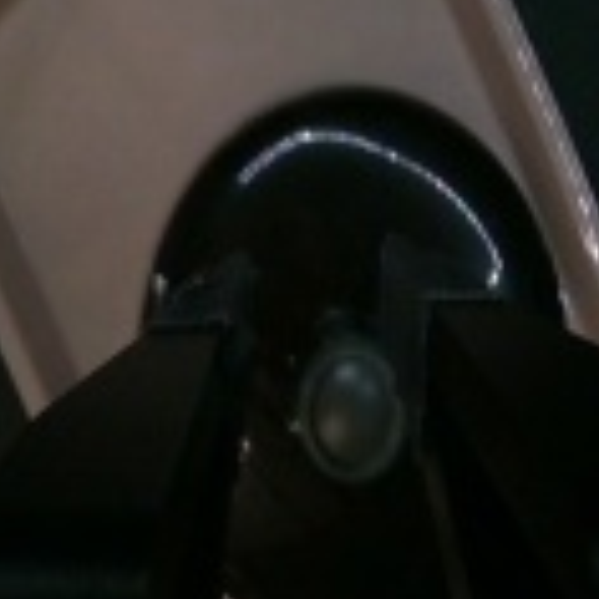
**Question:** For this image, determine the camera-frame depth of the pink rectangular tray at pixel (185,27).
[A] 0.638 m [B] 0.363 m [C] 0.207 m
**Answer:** [C] 0.207 m

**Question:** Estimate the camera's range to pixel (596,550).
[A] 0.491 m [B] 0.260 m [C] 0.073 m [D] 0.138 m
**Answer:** [C] 0.073 m

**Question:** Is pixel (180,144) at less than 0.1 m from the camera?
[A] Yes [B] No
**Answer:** [B] No

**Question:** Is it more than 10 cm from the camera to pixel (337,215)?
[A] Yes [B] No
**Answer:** [A] Yes

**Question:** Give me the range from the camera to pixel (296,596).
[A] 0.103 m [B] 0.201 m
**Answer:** [B] 0.201 m

